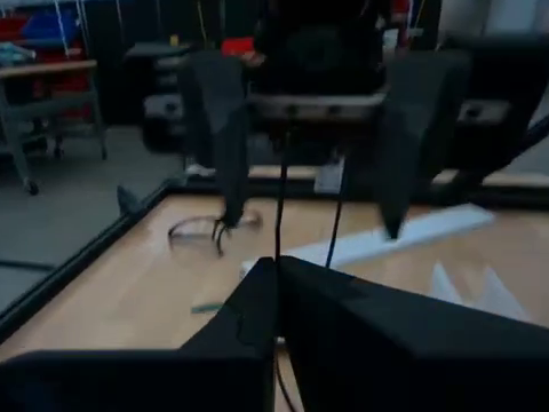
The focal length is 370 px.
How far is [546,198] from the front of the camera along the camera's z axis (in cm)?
61.9

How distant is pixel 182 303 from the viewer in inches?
16.11

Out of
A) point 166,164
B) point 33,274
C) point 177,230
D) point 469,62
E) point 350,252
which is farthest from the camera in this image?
point 166,164

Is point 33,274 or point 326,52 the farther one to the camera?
point 33,274

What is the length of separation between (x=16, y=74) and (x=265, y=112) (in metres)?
3.81

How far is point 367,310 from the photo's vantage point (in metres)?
0.06

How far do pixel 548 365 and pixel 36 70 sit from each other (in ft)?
13.24

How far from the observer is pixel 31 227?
2435 millimetres

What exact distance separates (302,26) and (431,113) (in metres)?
0.08

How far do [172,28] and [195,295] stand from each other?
15.203ft

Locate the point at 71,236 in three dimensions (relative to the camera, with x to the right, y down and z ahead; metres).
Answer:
(-1.322, 0.198, 2.308)

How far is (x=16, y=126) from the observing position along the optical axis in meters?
3.02

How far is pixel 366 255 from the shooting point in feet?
1.62

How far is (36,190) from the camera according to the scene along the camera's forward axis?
3.07m

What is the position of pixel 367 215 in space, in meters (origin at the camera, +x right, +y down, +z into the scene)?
(0.151, 0.016, 0.618)

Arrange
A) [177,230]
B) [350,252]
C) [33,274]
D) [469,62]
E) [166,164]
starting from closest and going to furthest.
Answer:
[469,62], [350,252], [177,230], [33,274], [166,164]

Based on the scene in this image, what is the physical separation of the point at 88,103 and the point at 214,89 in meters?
4.38

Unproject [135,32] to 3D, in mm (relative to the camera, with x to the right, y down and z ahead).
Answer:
(-1680, -2093, 4351)

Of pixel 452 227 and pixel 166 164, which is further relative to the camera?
pixel 166 164

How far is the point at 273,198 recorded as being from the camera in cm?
68.5

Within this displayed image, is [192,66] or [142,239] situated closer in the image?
[192,66]

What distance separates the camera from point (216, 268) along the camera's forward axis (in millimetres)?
476

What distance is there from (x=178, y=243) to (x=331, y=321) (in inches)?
19.29
